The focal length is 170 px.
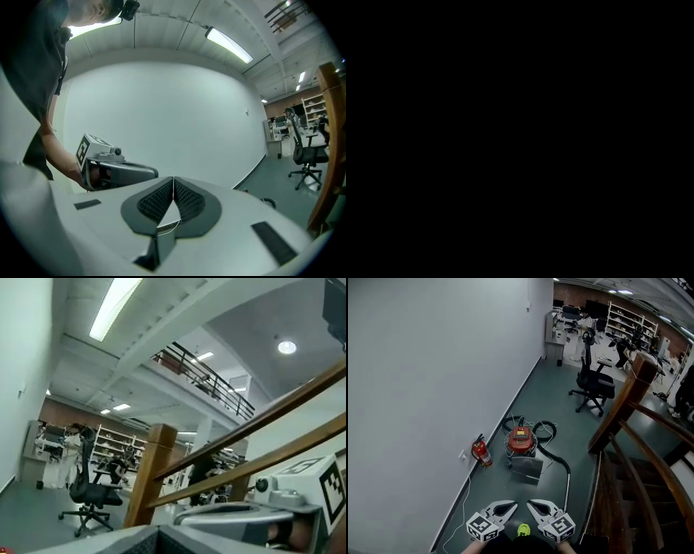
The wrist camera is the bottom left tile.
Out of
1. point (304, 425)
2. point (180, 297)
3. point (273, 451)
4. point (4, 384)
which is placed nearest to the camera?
point (273, 451)

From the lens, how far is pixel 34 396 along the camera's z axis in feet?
6.838

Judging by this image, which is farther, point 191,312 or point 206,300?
point 191,312

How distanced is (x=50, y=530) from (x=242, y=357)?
601.2 centimetres

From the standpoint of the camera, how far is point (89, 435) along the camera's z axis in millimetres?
1580

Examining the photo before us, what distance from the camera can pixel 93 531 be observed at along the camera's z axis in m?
1.433

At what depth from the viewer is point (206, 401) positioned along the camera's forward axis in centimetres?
409.5

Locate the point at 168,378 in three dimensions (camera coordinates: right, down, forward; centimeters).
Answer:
(-8.5, -79.2, 348.7)

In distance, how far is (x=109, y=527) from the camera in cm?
151.4

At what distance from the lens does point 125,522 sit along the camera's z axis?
3.513 ft

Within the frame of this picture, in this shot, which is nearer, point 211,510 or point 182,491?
point 211,510

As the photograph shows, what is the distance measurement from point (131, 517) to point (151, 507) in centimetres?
19.6

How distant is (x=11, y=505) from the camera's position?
1194 millimetres

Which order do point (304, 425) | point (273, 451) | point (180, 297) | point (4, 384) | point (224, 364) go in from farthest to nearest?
1. point (224, 364)
2. point (304, 425)
3. point (180, 297)
4. point (4, 384)
5. point (273, 451)

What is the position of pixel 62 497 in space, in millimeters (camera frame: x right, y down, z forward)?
(-1681, 1200, 1981)

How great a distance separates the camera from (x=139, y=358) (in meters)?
2.525

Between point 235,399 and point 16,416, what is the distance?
5.368 metres

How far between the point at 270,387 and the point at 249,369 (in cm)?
130.9

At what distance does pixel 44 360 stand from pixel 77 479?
5.845 feet

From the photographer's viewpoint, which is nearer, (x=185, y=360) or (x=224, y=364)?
(x=185, y=360)

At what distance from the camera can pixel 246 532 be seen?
106 millimetres

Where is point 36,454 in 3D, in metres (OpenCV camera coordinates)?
(-2.338, 0.593, 2.256)

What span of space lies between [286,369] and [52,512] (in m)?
6.989
